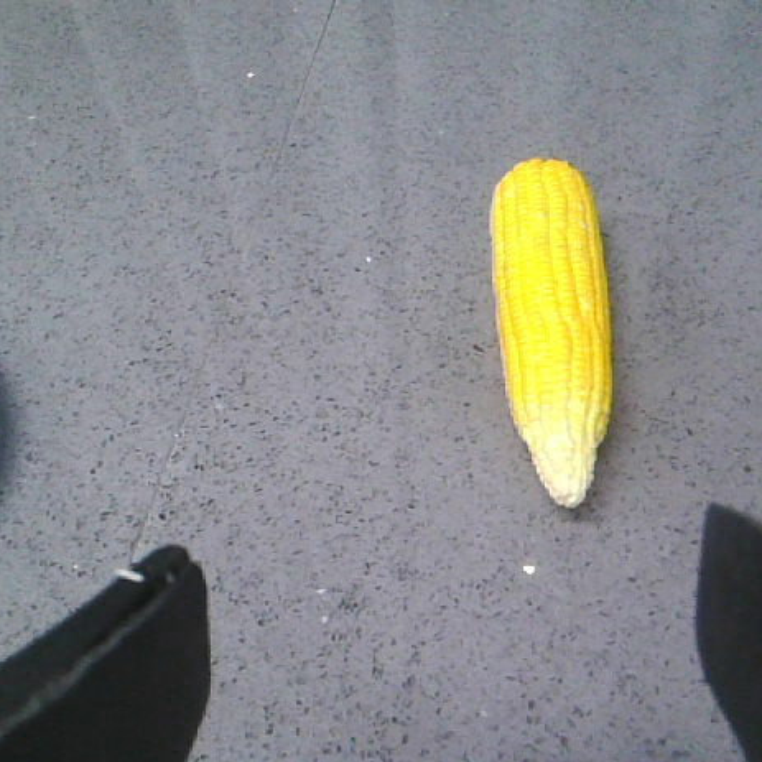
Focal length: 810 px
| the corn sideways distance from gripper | right: 40 mm |
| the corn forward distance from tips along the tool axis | 236 mm |
